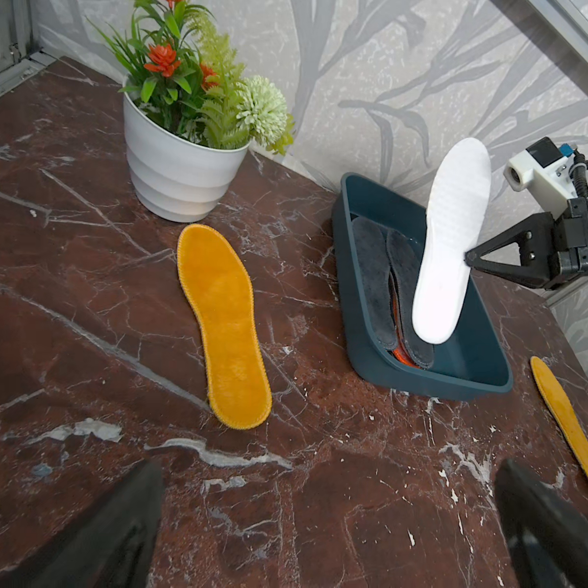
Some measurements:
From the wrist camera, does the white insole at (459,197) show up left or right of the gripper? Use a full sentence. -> Compared with the jaws, the white insole at (459,197) is off to the right.
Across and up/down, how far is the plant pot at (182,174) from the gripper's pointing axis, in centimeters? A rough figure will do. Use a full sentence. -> In the tool frame, pointing the fingers straight at the plant pot at (182,174) calls for a shift of 15 centimeters to the left and 4 centimeters up.
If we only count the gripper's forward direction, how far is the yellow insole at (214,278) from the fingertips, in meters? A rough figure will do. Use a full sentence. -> In the gripper's forward direction, the gap from the tips to the yellow insole at (214,278) measures 0.28 meters.
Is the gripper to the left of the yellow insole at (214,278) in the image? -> nope
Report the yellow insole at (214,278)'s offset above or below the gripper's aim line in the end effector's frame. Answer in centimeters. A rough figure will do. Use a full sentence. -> For the arm to point straight at the yellow insole at (214,278), its up/down shift in gripper coordinates is 7 centimeters down.
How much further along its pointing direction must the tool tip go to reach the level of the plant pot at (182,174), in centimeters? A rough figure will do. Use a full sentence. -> The forward offset of the plant pot at (182,174) from the gripper's fingertips along the gripper's pointing direction is 29 centimeters.
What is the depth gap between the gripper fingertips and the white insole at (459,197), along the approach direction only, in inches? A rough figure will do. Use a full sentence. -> For the fingertips to be even with the white insole at (459,197), the arm must advance 12 inches.
